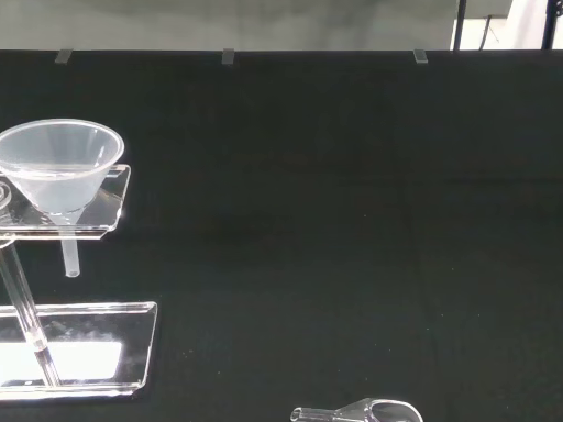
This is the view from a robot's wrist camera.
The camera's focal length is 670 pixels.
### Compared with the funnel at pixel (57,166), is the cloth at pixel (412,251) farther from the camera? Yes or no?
Yes

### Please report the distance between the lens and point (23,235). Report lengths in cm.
~47.3 cm

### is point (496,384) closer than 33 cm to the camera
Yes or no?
No

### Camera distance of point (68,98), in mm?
~946 mm

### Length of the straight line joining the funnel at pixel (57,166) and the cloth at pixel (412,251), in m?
~0.376 m

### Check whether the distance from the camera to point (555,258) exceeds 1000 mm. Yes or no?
No

